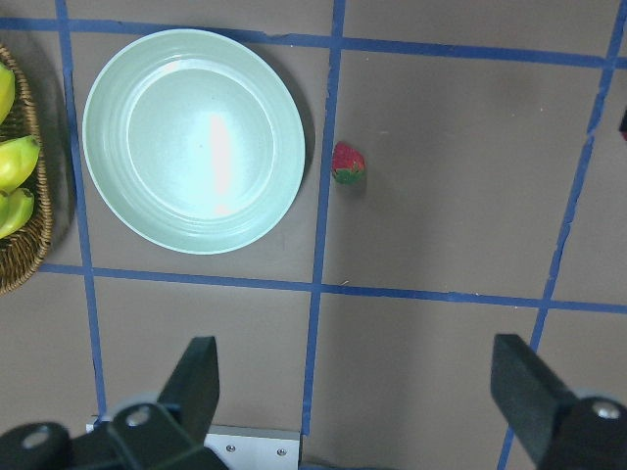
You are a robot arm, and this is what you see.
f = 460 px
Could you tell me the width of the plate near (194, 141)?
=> 7.7 in
